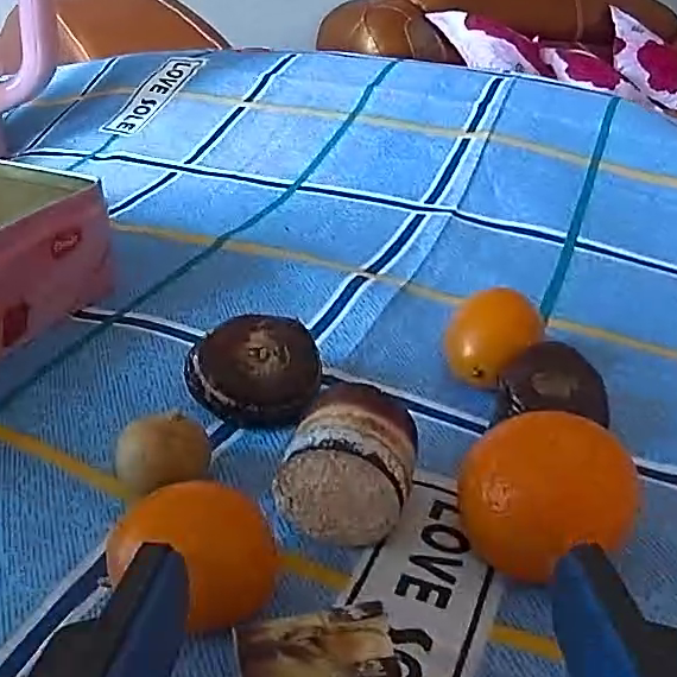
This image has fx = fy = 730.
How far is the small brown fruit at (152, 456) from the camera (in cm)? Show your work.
Real size ≈ 2.8 cm
Opposite edges: (114, 470), (208, 436)
Apparent size = √((208 − 114)² + (470 − 436)²) = 100 px
Distance = focal length × real size ÷ apparent size = 730 × 2.8 ÷ 100 = 20.4 cm
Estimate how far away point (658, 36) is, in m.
2.931
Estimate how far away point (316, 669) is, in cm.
12.2
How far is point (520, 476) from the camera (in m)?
0.172
